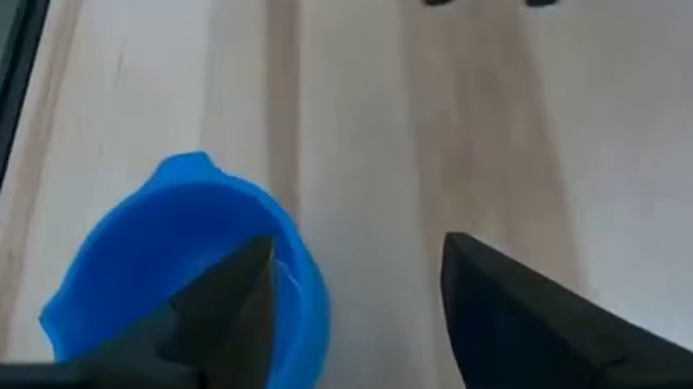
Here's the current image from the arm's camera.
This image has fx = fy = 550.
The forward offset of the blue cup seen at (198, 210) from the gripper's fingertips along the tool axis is 56 mm.
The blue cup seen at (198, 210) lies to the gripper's left.
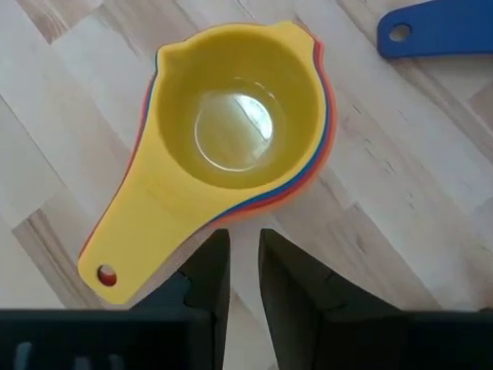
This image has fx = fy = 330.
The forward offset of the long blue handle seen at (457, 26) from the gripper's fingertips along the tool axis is 106 mm.
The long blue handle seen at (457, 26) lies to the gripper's right.
